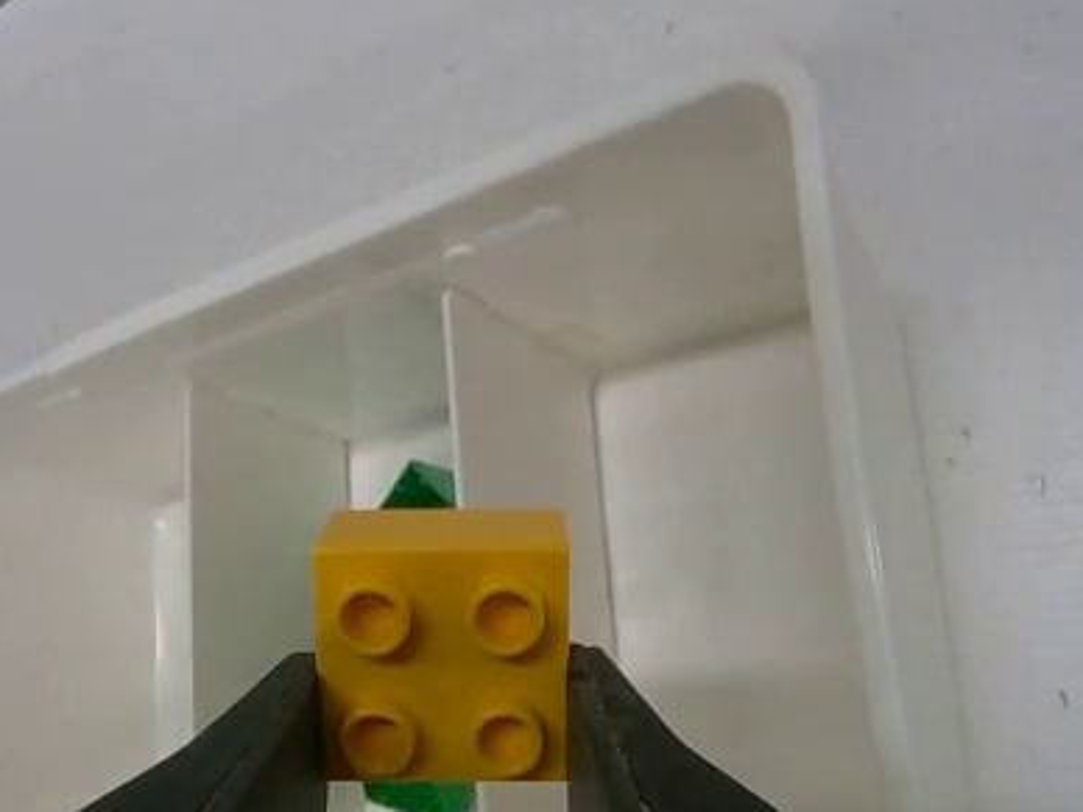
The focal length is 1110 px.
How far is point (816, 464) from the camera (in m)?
0.253
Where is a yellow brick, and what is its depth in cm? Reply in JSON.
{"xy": [442, 606], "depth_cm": 13.3}
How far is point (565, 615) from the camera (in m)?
0.133
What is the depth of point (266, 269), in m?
0.235
